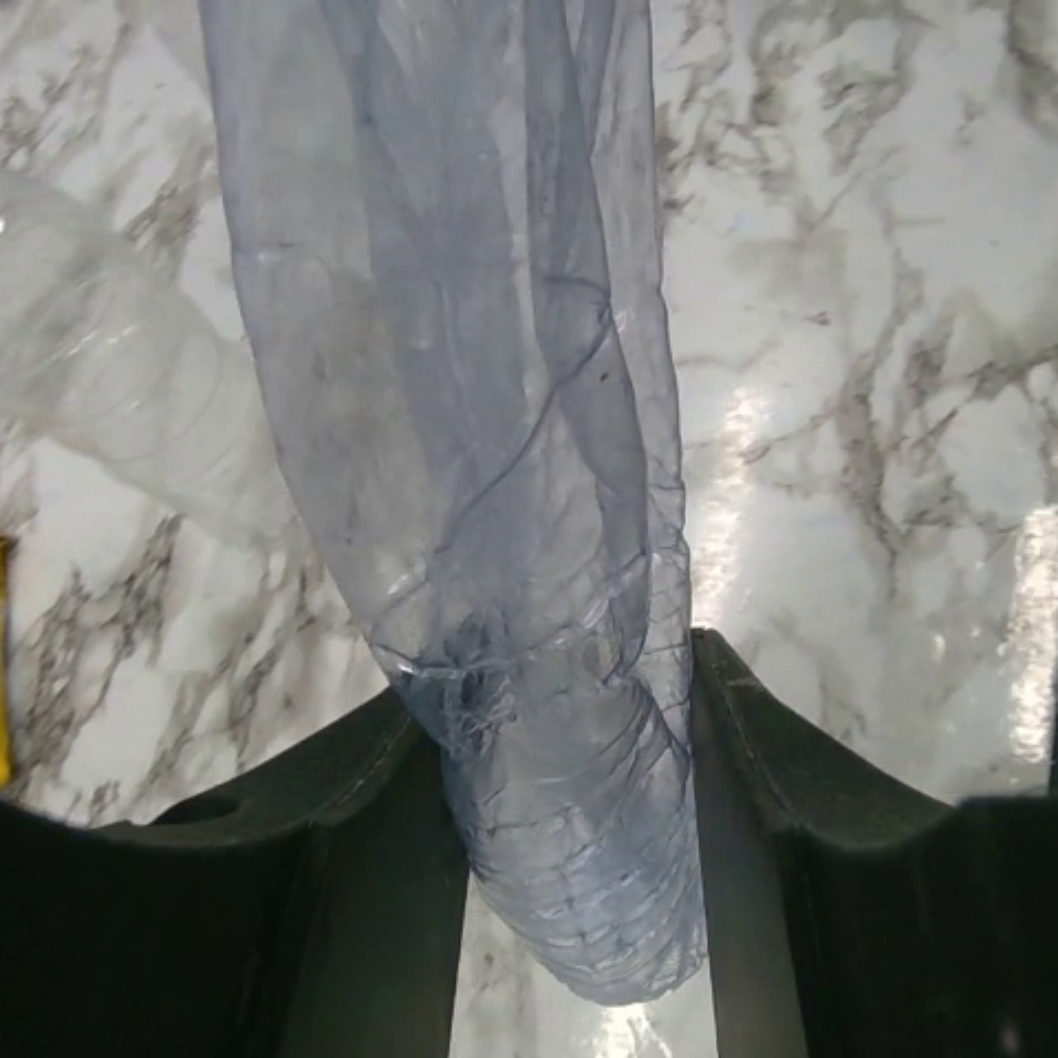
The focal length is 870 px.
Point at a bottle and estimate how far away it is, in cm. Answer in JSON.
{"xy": [38, 307], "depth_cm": 23.7}
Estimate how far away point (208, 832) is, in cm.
6.7
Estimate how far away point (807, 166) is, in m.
0.404
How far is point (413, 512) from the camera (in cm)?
8.4
